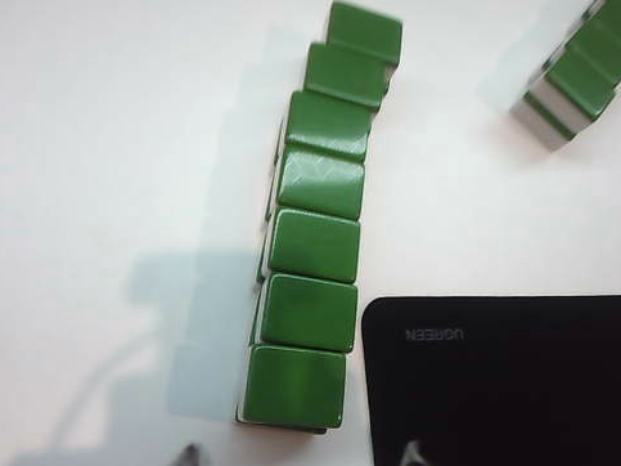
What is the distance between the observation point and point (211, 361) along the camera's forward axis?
0.964ft

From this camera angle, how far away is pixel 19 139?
1.009ft

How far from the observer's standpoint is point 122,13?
347 mm

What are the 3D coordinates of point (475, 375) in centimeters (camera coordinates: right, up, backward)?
(9.3, -8.0, -32.3)

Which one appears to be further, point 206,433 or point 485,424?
point 485,424

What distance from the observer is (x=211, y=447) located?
0.281m

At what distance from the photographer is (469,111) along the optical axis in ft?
1.278

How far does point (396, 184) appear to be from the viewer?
13.98 inches

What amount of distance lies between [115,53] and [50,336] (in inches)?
6.25

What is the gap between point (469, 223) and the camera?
0.360 m

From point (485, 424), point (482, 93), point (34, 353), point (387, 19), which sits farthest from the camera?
point (482, 93)

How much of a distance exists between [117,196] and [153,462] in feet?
0.433

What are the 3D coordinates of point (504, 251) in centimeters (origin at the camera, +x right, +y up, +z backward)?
(12.2, -1.2, -35.9)

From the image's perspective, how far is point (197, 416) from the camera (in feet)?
0.931

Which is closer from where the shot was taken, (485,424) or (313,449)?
(313,449)

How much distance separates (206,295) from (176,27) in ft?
0.532

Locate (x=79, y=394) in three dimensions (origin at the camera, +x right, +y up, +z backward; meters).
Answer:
(-0.105, -0.073, -0.275)

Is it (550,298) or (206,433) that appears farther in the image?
(550,298)

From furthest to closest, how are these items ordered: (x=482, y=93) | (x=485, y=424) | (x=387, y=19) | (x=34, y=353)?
(x=482, y=93), (x=387, y=19), (x=485, y=424), (x=34, y=353)

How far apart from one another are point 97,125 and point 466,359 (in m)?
0.238

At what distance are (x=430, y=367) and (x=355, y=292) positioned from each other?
75 mm

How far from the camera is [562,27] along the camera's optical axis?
44.1 centimetres

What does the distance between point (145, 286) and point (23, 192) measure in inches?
2.93
